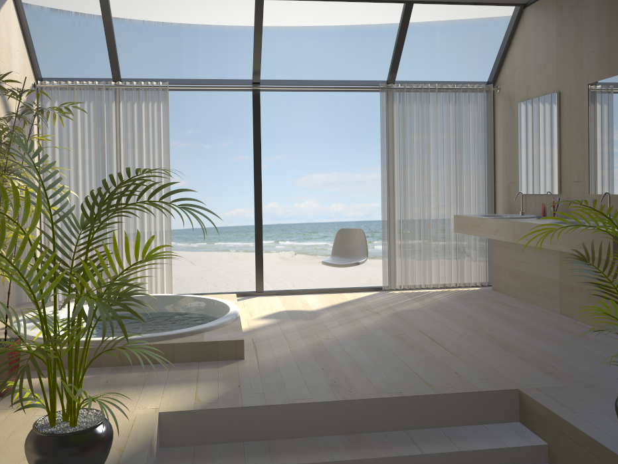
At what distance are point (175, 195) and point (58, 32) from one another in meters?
4.90

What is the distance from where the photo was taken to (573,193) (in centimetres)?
485

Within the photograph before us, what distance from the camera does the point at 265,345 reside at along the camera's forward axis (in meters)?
4.05

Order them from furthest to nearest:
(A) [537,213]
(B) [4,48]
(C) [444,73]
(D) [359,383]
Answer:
1. (C) [444,73]
2. (A) [537,213]
3. (B) [4,48]
4. (D) [359,383]

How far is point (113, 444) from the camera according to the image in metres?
2.51

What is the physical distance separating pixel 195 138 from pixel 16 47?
35.5 ft

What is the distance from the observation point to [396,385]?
321 cm

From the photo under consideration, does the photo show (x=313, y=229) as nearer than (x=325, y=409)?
No

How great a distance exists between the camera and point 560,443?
9.10ft

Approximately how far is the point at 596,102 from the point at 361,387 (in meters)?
2.97

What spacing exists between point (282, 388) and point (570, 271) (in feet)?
9.01

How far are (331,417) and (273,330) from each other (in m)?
1.53

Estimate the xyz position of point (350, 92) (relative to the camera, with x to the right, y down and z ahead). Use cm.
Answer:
(114, -382, 1598)

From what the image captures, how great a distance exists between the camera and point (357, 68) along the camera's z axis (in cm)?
1592

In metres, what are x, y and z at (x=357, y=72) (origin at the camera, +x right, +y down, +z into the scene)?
(1.32, -4.38, 15.93)

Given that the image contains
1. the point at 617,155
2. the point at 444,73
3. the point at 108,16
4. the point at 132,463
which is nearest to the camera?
the point at 132,463

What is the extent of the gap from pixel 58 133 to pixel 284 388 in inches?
143

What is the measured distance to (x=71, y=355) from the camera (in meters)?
2.04

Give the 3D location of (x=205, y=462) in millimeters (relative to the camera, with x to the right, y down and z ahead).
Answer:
(-469, 1040, 2717)

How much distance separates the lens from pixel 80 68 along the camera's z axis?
563 inches

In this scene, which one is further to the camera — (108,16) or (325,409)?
(108,16)

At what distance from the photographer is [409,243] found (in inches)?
237

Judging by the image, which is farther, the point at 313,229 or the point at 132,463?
the point at 313,229
